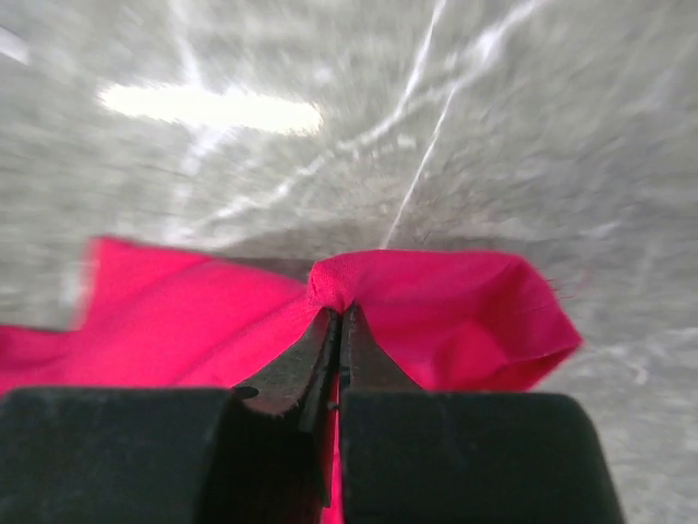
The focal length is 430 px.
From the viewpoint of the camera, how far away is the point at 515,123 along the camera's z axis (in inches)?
7.91

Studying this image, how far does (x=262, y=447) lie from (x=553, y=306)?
185 mm

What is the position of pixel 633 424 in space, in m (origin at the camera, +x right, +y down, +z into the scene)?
(0.152, 0.090, 0.234)

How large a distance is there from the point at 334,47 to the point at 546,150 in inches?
4.38

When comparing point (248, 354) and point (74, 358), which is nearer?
point (248, 354)

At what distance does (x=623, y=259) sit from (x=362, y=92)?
0.153 m

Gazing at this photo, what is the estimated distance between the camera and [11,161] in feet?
0.743

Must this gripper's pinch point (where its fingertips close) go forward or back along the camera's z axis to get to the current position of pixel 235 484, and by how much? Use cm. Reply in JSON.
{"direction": "back", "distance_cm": 11.2}

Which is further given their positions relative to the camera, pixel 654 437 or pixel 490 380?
pixel 654 437

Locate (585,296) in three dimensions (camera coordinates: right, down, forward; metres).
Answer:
(0.116, 0.019, 0.218)

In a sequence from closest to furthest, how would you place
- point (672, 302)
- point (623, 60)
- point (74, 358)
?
point (623, 60) → point (672, 302) → point (74, 358)

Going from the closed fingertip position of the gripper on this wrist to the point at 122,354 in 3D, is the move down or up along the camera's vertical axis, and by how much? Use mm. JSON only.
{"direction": "down", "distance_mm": 34}

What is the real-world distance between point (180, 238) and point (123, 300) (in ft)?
0.163

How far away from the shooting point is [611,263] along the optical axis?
0.213 meters

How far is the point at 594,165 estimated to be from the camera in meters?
0.202

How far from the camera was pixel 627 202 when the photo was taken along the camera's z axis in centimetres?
20.5

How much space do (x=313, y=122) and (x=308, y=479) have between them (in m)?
0.176

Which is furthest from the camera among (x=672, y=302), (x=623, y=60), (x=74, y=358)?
(x=74, y=358)

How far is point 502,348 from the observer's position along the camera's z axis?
0.669ft

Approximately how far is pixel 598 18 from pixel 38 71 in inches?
10.56

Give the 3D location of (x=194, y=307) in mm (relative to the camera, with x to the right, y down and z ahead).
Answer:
(-87, 25, 228)

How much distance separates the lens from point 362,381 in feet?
0.265

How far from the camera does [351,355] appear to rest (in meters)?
0.095

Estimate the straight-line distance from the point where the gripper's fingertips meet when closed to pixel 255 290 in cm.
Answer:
8.8

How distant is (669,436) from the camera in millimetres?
234

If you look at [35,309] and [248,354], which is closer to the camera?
[248,354]

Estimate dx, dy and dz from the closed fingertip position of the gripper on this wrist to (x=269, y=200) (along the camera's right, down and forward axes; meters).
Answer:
(-0.040, -0.049, 0.071)
